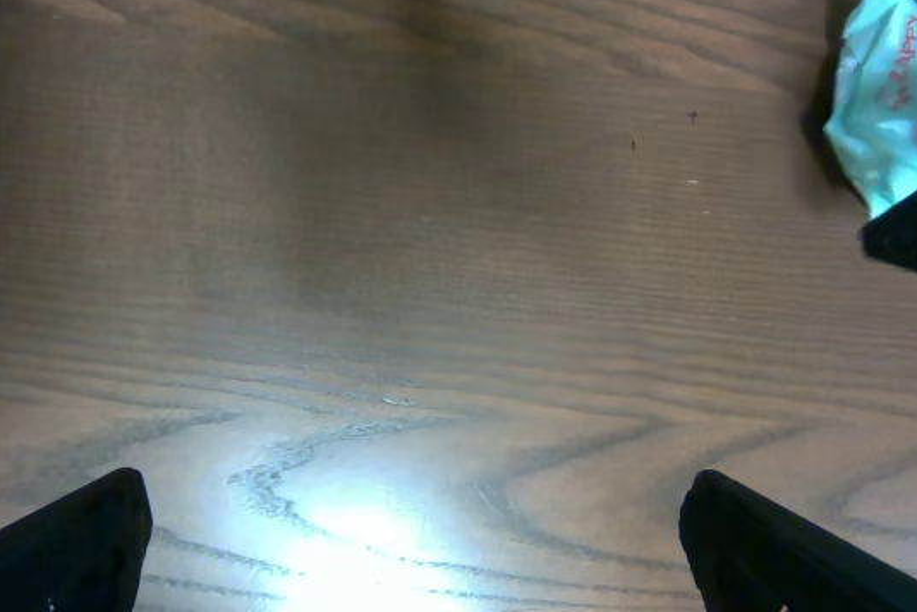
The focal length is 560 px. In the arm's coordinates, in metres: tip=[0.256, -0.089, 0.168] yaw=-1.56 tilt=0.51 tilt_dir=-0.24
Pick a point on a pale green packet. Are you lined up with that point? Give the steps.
Pale green packet: at (892, 88)
Spot straight below the gripper: (359, 384)
Offset right in the picture: about 0.267 m
Offset up in the picture: about 0.154 m
Picture right, in the arm's axes = (cos(yaw), sin(yaw)) = (cos(-1.56), sin(-1.56)) = (0.011, -1.000)
Picture up, in the arm's axes = (-sin(yaw), cos(yaw)) = (1.000, 0.011)
Move = offset right * picture right + offset up * picture up = 0.267 * (0.011, -1.000) + 0.154 * (1.000, 0.011) = (0.157, -0.265) m
Goal = tip + move = (0.256, -0.089) + (0.157, -0.265) = (0.413, -0.354) m
Length of the move = sqrt(0.157^2 + (-0.265)^2) = 0.308 m
Lined up (within 0.02 m)? 0.308 >= 0.02, so no
